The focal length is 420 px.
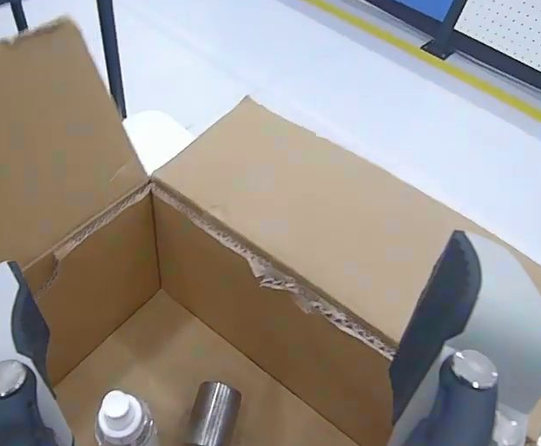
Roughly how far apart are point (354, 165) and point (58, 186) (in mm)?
215

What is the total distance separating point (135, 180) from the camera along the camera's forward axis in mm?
306

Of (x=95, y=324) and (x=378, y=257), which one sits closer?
(x=378, y=257)

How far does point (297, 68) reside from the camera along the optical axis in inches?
73.02

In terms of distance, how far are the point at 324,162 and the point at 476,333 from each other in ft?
0.857

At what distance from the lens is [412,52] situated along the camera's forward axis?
209.5 centimetres

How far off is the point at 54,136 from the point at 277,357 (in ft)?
0.787

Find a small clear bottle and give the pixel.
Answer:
(124, 428)

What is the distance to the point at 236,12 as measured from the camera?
82.53 inches

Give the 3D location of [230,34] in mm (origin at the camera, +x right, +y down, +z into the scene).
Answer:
(-187, -871, 1958)

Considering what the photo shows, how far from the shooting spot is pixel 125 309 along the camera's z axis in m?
0.386

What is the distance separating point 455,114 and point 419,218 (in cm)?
169.6

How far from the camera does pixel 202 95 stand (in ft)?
5.363

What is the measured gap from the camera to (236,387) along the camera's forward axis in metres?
0.380

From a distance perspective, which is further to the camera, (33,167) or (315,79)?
(315,79)

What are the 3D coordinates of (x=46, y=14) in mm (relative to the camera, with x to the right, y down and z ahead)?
(-1013, -932, 1826)

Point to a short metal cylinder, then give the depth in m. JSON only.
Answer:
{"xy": [216, 418], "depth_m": 0.331}

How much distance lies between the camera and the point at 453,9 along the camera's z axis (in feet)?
6.767

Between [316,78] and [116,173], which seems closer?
[116,173]
